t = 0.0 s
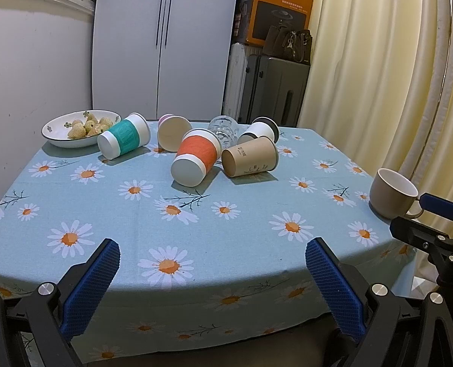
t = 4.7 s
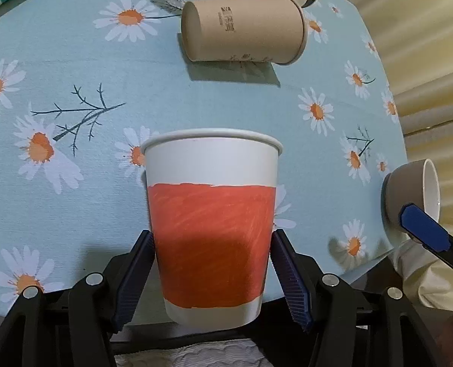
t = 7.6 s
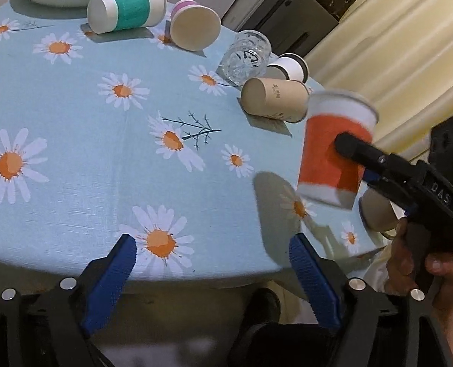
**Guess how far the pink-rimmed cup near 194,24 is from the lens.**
Around 0.276 meters.

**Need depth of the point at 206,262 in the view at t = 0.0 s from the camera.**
About 0.258 meters from the camera.

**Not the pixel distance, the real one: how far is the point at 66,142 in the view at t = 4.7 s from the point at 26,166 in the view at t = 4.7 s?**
Around 0.035 meters.

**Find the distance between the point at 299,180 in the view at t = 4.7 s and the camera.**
About 0.206 meters from the camera.

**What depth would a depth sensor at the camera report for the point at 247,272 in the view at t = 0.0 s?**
Its depth is about 0.253 meters.

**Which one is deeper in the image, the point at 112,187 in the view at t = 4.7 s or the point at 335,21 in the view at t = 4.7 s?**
Probably the point at 335,21 in the view at t = 4.7 s.

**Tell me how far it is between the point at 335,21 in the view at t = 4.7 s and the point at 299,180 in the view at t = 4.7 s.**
Around 0.309 meters.

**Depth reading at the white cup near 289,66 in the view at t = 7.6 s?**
Roughly 0.358 meters from the viewpoint.

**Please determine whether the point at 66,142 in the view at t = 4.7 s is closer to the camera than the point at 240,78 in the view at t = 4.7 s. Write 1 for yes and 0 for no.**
1

